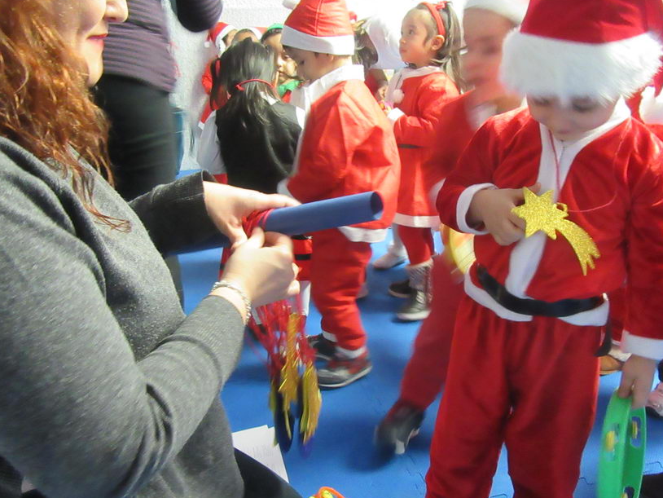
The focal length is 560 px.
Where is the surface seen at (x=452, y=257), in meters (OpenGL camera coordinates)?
(0.28, -0.02, -1.27)

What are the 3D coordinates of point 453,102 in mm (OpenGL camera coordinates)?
(289, 347, -1324)

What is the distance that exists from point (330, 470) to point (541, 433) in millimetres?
578

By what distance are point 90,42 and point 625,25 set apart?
0.71 meters

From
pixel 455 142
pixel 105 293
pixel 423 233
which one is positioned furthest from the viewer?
pixel 423 233

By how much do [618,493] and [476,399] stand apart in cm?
27

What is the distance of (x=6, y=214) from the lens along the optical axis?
1.46 ft

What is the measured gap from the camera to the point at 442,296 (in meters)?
1.36

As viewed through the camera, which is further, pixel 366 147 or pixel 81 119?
pixel 366 147

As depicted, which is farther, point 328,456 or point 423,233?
point 423,233

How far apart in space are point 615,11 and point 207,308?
70cm

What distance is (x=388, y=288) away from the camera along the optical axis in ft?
8.02

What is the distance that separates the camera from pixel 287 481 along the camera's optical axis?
1349 mm

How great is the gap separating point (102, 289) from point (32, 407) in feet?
0.48

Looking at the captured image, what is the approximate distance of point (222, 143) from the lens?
1921mm

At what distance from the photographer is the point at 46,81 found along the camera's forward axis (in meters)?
0.52

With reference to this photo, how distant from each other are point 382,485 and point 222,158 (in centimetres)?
120

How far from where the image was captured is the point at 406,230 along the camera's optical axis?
2.29 meters

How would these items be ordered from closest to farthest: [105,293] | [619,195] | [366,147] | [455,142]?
[105,293] → [619,195] → [455,142] → [366,147]

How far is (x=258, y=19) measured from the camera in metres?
4.44

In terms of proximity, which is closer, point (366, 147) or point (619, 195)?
point (619, 195)

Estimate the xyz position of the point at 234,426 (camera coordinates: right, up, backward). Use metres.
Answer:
(-0.27, -0.49, -1.56)

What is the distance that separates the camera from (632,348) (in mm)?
917
